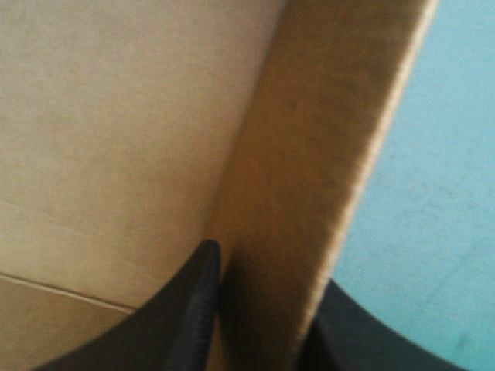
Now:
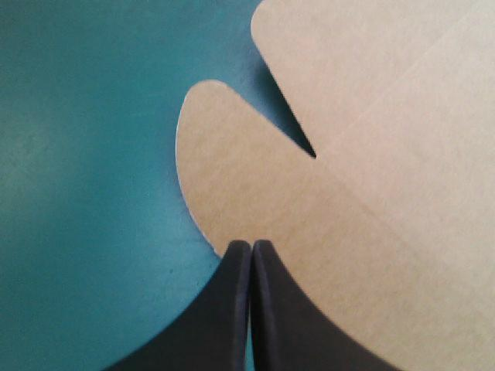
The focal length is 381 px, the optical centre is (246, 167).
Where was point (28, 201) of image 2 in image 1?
out of view
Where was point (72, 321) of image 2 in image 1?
out of view
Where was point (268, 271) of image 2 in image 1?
on the gripper
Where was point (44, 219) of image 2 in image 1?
out of view
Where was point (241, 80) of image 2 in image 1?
out of view
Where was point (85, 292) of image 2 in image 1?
out of view
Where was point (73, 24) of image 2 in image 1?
out of view
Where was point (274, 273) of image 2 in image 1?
on the gripper
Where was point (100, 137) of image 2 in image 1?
out of view
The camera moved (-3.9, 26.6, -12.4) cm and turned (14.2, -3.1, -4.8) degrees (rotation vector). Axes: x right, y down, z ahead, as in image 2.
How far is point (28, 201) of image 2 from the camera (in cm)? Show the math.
Match in image 1: out of view, so can't triangulate
Depth by eye ≈ 28.9 cm
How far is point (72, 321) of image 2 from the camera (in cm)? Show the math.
Match in image 1: out of view, so can't triangulate
Depth by eye ≈ 27.6 cm
